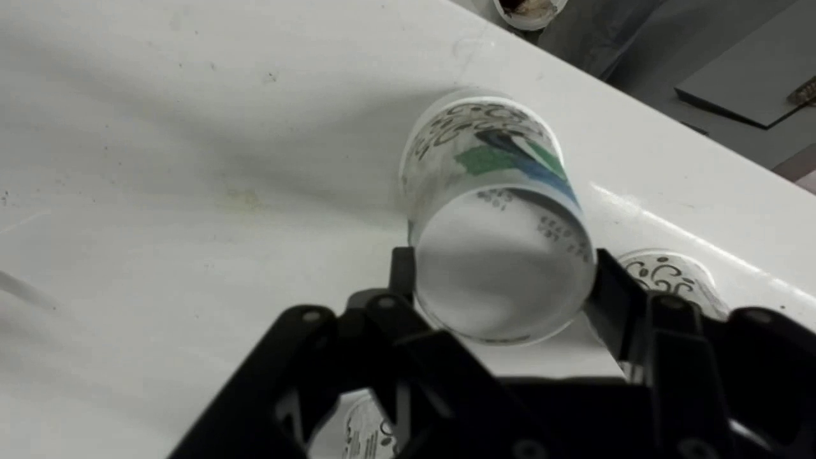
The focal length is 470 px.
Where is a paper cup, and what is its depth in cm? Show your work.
Pixel: (497, 231)
Edge pixels: (409, 229), (578, 204)
Apparent size = √((578 - 409)² + (229 - 204)²) = 171 px
Actual size ≈ 6.0 cm
Distance = focal length × actual size / apparent size = 470 × 6.0 / 171 = 16.5 cm
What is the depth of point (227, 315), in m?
0.365
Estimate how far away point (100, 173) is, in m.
0.324
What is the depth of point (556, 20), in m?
0.630
